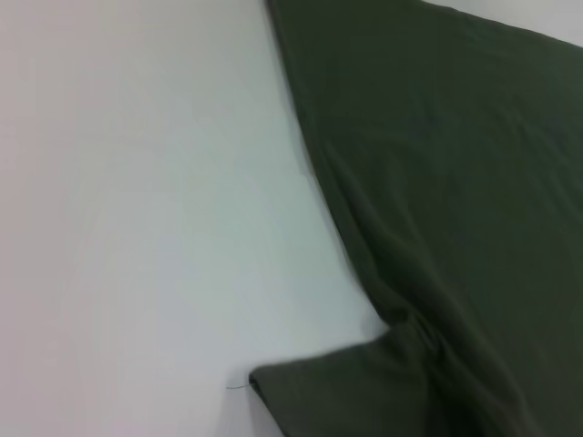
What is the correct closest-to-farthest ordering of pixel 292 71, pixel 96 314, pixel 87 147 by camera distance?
pixel 96 314 < pixel 87 147 < pixel 292 71

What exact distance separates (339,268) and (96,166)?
0.14 meters

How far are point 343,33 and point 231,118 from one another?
0.18 meters

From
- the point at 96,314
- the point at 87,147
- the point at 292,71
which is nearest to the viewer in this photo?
the point at 96,314

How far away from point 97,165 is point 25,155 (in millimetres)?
35

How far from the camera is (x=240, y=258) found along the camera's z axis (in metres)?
0.29

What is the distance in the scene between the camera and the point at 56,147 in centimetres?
30.0

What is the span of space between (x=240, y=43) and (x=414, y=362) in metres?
0.27

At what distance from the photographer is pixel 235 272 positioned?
287 mm

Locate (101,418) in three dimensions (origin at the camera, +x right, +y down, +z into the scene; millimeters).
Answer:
(-72, 77, 220)

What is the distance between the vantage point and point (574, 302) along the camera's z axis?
1.175 feet

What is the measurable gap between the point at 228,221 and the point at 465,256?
0.506ft

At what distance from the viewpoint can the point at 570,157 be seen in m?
0.48

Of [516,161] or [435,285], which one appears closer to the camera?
[435,285]

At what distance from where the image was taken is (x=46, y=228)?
10.46 inches

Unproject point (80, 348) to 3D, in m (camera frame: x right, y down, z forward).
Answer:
(-0.086, 0.053, 0.234)

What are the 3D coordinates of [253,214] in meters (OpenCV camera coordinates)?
(-0.018, -0.004, 0.317)

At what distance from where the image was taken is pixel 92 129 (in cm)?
31.8

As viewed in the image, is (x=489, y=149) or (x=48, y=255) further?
(x=489, y=149)

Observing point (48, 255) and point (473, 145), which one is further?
point (473, 145)

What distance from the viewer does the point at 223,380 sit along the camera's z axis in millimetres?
247

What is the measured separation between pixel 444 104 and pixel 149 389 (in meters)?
0.35

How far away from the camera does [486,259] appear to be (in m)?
0.36
